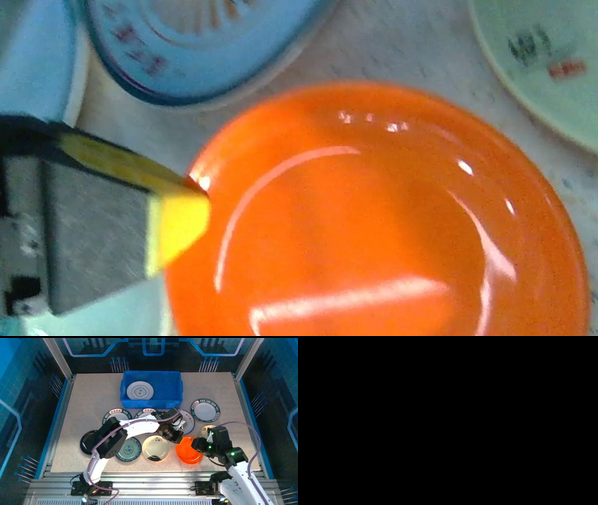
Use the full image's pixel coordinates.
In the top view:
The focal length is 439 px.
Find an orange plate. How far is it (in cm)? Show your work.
Pixel: (379, 272)
Opposite edges: (174, 323), (563, 207)
Apparent span = sqrt((563 - 174)^2 + (323 - 207)^2) = 406 px
True span ≈ 14.6 cm
Distance = focal length * true span / apparent span = 439 * 14.6 / 406 = 15.8 cm
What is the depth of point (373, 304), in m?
0.175
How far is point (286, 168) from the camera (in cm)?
18.1
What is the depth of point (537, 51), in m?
0.142
